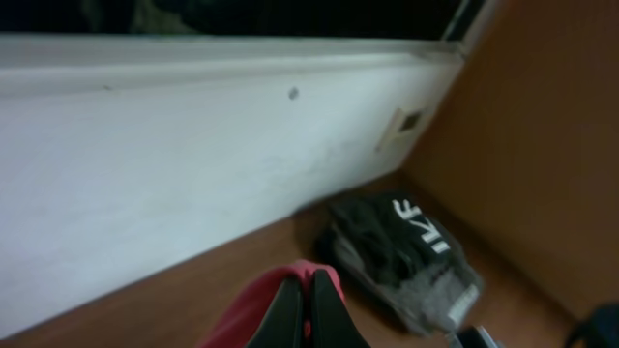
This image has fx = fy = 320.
> Hey, which is nearer the camera, the surface at (97, 214) or the surface at (429, 110)? Reply in plain English.
That would be the surface at (97, 214).
> depth of the surface at (223, 243)
Reply in plain English.
I'd estimate 62.4 cm.
> closer one? the surface at (556, 236) / the surface at (319, 35)
Reply in plain English.
I'd say the surface at (319, 35).
> How far into the scene is the surface at (569, 20), counting from the camera? Reply in plain English.
Somewhere near 63.6 cm.
> In this picture, how far from the camera is the surface at (209, 65)? Reply in plain English.
The camera is 34.7 cm from the surface at (209, 65).
> So how far is the surface at (209, 65) from the surface at (429, 110)? Reply in plain English.
Roughly 65.4 cm in a straight line.
> How far is the surface at (569, 20) to the surface at (223, 243)? Reply in plain English.
83.4 cm or so.
